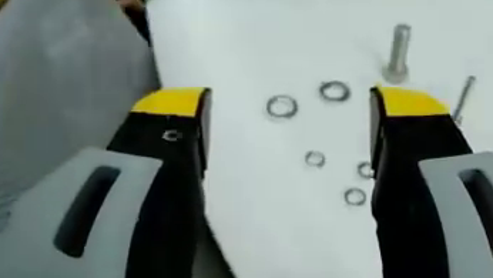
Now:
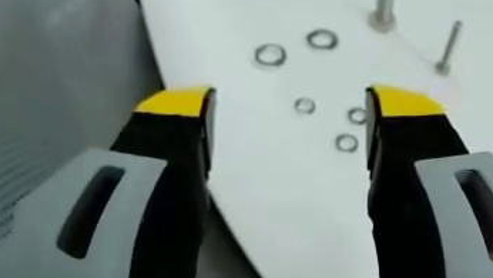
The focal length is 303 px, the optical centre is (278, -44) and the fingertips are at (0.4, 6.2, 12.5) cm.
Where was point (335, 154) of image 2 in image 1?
[343, 207]
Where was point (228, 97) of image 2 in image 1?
[238, 145]
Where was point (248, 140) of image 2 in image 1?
[257, 191]
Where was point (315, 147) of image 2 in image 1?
[323, 199]
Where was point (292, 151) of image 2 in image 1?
[301, 203]
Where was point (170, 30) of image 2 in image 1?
[181, 76]
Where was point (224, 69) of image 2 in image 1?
[235, 118]
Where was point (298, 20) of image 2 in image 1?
[311, 70]
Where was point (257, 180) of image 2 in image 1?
[264, 229]
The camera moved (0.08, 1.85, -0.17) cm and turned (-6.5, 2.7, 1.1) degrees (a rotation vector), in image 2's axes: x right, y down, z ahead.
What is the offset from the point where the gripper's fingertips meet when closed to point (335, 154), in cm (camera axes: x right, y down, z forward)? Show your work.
Same point in image 1: (343, 207)
Lens distortion: too large to triangulate
Depth ≈ 19.3 cm
Right of the camera ≈ 4.4 cm
Down from the camera ≈ 15.2 cm
Offset = (right, down, depth) - fingertips = (4.4, 15.2, 19.3) - (0.4, 6.2, 12.5) = (4.0, 9.0, 6.8) cm
Between the fingers? no
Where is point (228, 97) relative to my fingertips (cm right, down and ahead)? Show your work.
Same point in image 1: (238, 145)
Lens distortion: too large to triangulate
Depth ≈ 25.2 cm
Right of the camera ≈ -4.5 cm
Down from the camera ≈ 12.9 cm
Offset = (right, down, depth) - fingertips = (-4.5, 12.9, 25.2) - (0.4, 6.2, 12.5) = (-4.9, 6.7, 12.7) cm
Between the fingers? no
